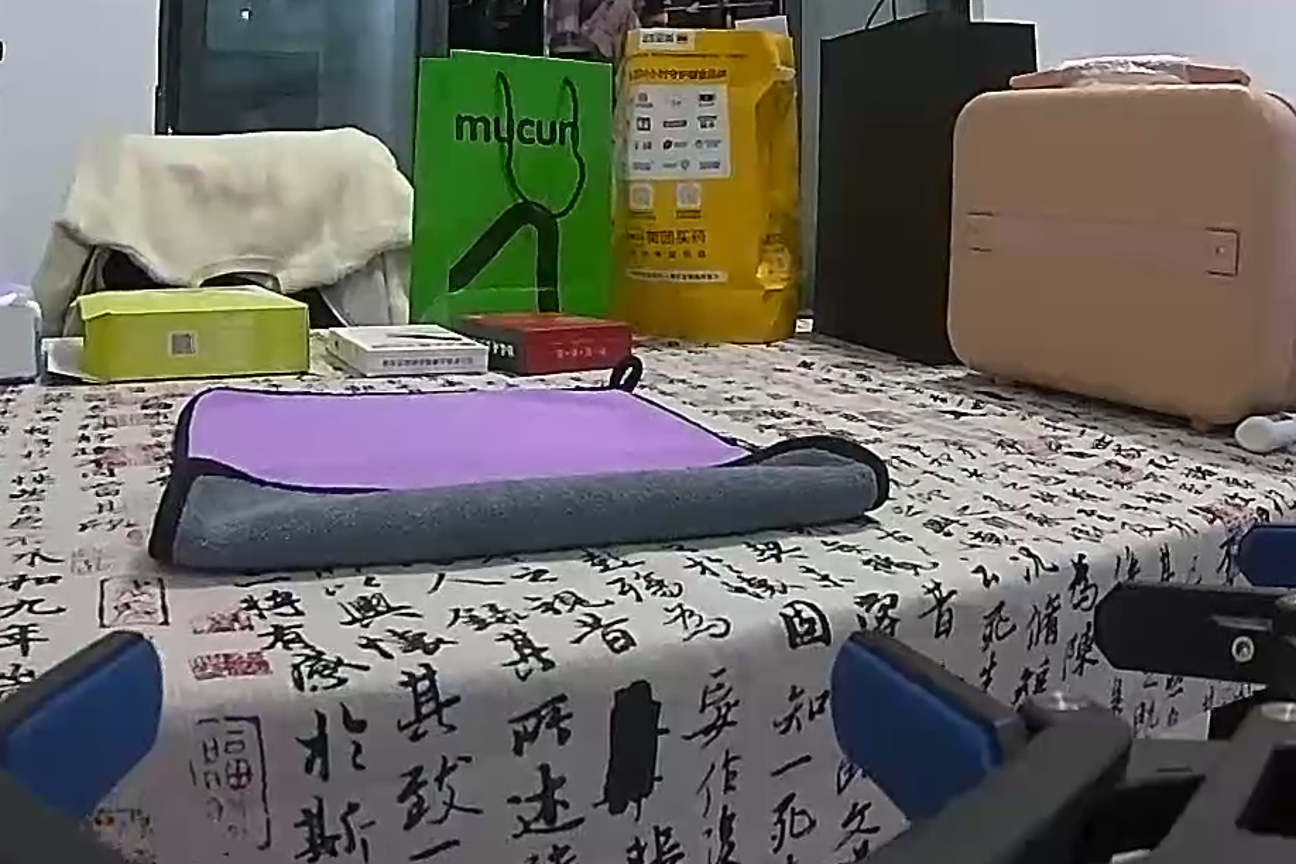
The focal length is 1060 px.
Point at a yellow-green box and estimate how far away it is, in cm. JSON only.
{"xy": [156, 335], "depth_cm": 74.5}
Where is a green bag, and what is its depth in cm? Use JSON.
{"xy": [517, 137], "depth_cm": 95.3}
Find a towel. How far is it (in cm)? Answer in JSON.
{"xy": [312, 206], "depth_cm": 173.7}
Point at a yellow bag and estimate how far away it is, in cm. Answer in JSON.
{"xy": [705, 105], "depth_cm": 99.0}
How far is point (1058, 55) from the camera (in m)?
3.020
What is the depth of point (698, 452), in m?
0.537
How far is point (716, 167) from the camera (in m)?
1.000
